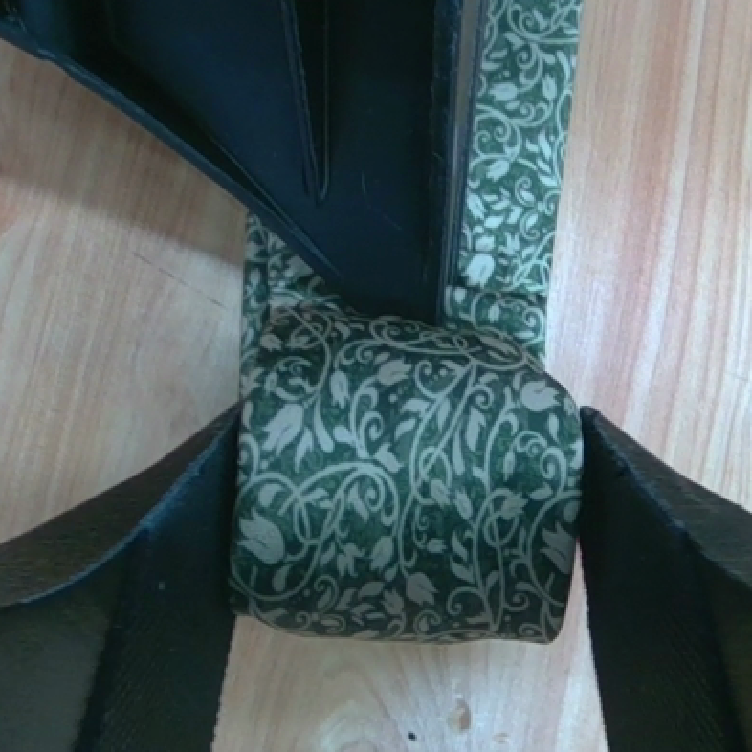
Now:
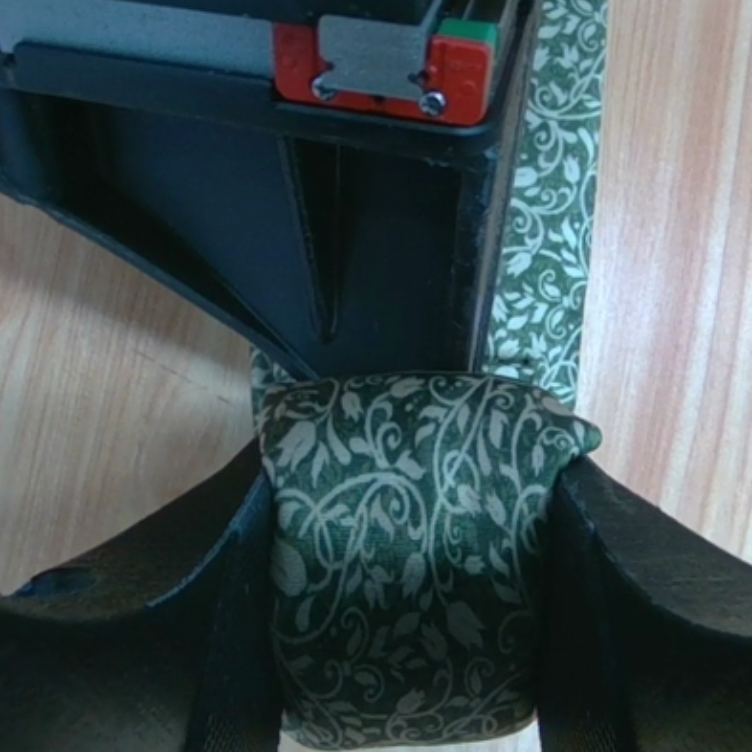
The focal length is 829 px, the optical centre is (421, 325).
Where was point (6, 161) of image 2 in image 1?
[28, 14]
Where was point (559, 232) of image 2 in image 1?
[535, 143]
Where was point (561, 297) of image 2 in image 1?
[536, 203]
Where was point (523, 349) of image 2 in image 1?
[498, 246]
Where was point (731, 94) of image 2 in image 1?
[690, 46]
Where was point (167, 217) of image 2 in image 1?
[172, 94]
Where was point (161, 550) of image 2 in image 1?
on the gripper
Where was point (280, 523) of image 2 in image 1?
on the gripper
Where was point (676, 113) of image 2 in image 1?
[639, 61]
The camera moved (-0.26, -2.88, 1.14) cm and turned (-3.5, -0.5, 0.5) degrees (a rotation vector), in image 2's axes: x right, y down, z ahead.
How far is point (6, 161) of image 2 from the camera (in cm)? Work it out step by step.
Match in image 1: (28, 14)
Lens distortion: small
Corrected for the turn = (28, 14) rotated by (3.5, 0.5, -0.5) degrees = (24, -40)
Shift in y = -40 - 161 = -201 px
Pixels from centre = -40 - 325 = -365 px
Depth = (focal length × move down - pixels from centre × move ahead) / shift = (829 × (-2.88) - (-365) × 1.14) / (-201) = (-2387.52 - (-416.1)) / (-201) = -1971.42 / (-201) = 9.8 cm
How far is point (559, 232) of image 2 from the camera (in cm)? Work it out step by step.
Match in image 1: (535, 143)
Lens distortion: small
Corrected for the turn = (535, 143) rotated by (3.5, 0.5, -0.5) degrees = (542, 88)
Shift in y = 88 - 232 = -144 px
Pixels from centre = 88 - 325 = -237 px
Depth = (focal length × move down - pixels from centre × move ahead) / shift = (829 × (-2.88) - (-237) × 1.14) / (-144) = (-2387.52 - (-270.18)) / (-144) = -2117.34 / (-144) = 14.7 cm
